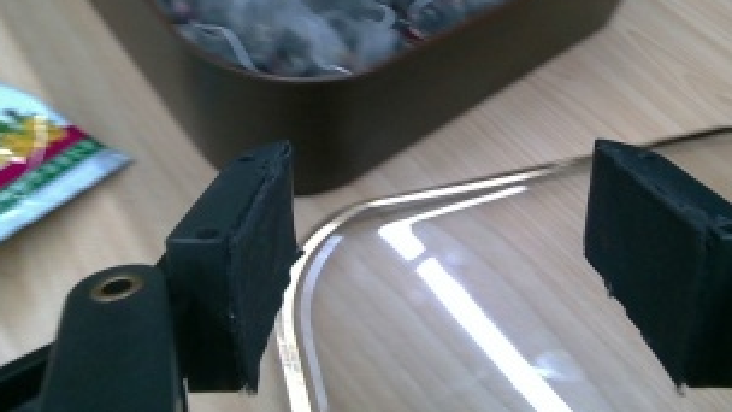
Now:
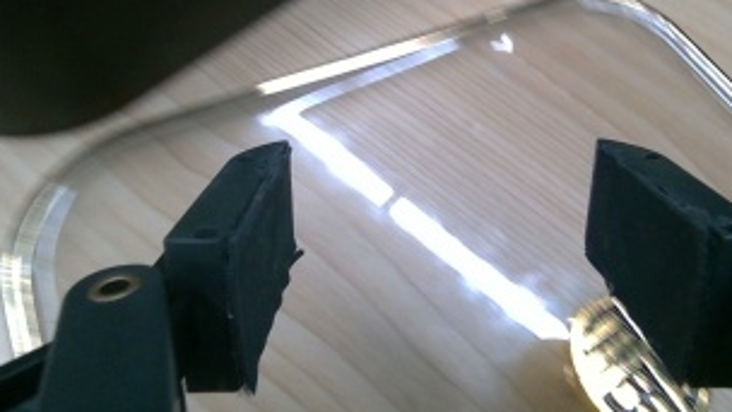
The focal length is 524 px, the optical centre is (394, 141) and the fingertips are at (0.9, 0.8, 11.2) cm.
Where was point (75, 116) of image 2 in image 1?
[316, 186]
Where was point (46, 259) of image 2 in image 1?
[307, 326]
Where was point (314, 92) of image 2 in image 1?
[507, 188]
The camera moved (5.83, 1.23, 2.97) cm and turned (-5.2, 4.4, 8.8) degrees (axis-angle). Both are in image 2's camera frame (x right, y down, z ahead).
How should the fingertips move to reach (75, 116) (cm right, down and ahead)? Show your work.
Same point in image 1: (316, 186)
Lens distortion: small
Without the rotation = (316, 186) rotated by (5.2, -4.4, -8.8) degrees = (279, 153)
Parallax in x = 279 − 75 = 204 px
Pixels from centre = 279 − 394 = -115 px
Depth = (focal length × move right − pixels from centre × move ahead) / parallax = (524 × 5.83 − (-115) × 2.97) / 204 = (3054.92 − (-341.55)) / 204 = 3396.47 / 204 = 16.6 cm
Right of the camera = (x − centre x) × depth / focal length = (75 − 394) × 16.6 / 524 = -10.1 cm
Down from the camera = (y − centre y) × depth / focal length = (116 − 141) × 16.6 / 524 = -0.8 cm
Offset = (right, down, depth) − fingertips = (-10.1, -0.8, 16.6) − (0.9, 0.8, 11.2) = (-11.0, -1.6, 5.4) cm
Would closing now pinch that exact spot? no
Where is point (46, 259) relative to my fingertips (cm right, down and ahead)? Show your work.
Same point in image 1: (307, 326)
Lens distortion: small
Without the rotation = (307, 326) rotated by (5.2, -4.4, -8.8) degrees = (294, 290)
Parallax in x = 294 − 46 = 248 px
Pixels from centre = 294 − 394 = -100 px
Depth = (focal length × move right − pixels from centre × move ahead) / parallax = (524 × 5.83 − (-100) × 2.97) / 248 = (3054.92 − (-297)) / 248 = 3351.92 / 248 = 13.5 cm
Right of the camera = (x − centre x) × depth / focal length = (46 − 394) × 13.5 / 524 = -9.0 cm
Down from the camera = (y − centre y) × depth / focal length = (259 − 141) × 13.5 / 524 = 3.0 cm
Offset = (right, down, depth) − fingertips = (-9.0, 3.0, 13.5) − (0.9, 0.8, 11.2) = (-9.9, 2.2, 2.3) cm
Would closing now pinch that exact spot? no
